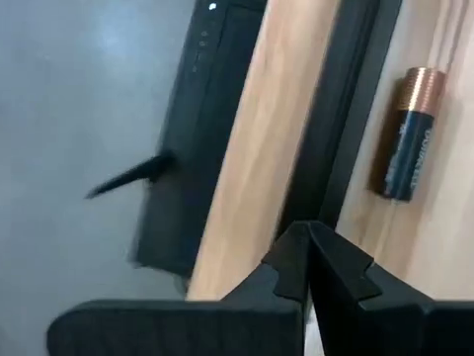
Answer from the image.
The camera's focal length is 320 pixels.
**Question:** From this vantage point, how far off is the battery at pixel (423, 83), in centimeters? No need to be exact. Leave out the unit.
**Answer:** 11

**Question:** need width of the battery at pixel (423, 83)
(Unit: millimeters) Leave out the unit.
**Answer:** 12

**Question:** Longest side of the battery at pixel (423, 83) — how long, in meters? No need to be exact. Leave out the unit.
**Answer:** 0.05

